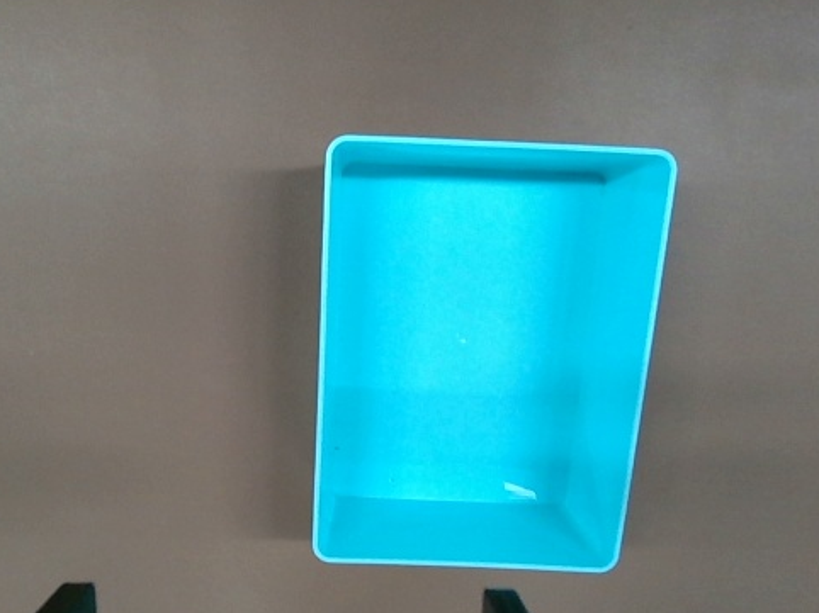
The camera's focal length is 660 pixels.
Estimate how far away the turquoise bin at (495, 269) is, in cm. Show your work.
Real span ≈ 26.7 cm
Edges: (320, 347), (648, 361)
Apparent span = √((648 − 320)² + (361 − 347)²) = 328 px
Depth = focal length × real span / apparent span = 660 × 26.7 / 328 = 53.7 cm
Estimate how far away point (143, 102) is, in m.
0.55
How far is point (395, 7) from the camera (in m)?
0.53
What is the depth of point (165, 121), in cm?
55.1
